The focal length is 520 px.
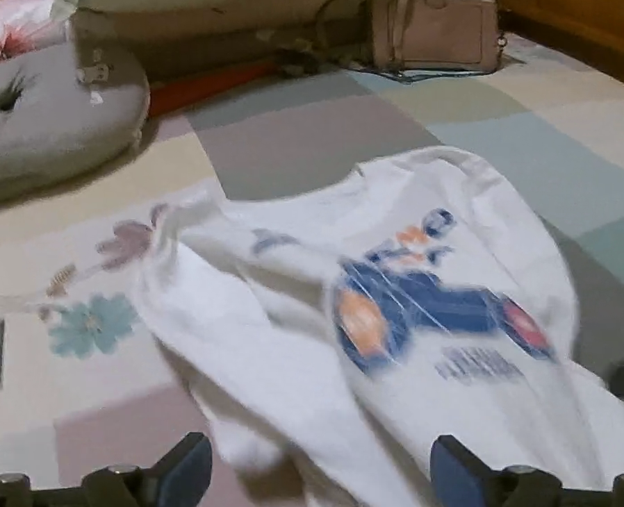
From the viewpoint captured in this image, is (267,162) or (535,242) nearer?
(535,242)

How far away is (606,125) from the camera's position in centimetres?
60.2

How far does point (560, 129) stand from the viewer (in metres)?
0.582

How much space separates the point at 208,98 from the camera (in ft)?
2.272

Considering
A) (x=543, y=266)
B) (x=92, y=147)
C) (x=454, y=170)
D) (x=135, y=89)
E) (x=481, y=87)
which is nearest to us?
(x=543, y=266)

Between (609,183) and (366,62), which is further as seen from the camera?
(366,62)

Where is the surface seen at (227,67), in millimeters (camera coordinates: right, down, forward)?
(-130, -293, 767)

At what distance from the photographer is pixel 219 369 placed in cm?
23.3

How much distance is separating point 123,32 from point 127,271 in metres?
0.461

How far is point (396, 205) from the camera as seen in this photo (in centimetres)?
43.3

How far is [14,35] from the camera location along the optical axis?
0.638 metres

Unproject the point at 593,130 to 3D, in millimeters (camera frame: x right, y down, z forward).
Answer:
(358, -169, 587)

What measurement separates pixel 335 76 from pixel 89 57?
0.347 metres

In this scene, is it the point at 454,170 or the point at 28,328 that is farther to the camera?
the point at 454,170

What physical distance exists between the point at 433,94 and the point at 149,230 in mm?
423

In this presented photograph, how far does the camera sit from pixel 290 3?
764 mm

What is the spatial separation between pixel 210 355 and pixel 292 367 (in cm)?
4.3

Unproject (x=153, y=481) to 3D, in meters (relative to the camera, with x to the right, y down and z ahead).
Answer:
(-0.034, 0.048, 0.100)

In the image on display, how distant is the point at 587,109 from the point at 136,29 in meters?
0.655

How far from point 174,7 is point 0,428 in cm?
59.1

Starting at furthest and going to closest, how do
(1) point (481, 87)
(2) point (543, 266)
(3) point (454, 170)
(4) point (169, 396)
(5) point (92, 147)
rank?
(1) point (481, 87)
(5) point (92, 147)
(3) point (454, 170)
(2) point (543, 266)
(4) point (169, 396)

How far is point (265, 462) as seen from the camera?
220 millimetres

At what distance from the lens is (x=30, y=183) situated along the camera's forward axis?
0.509 m
